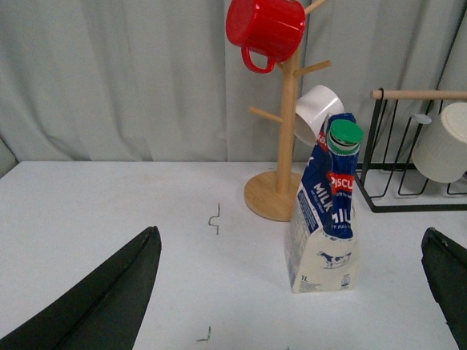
The gripper's remaining advance to be level with the milk at (326, 213) is 7 inches.
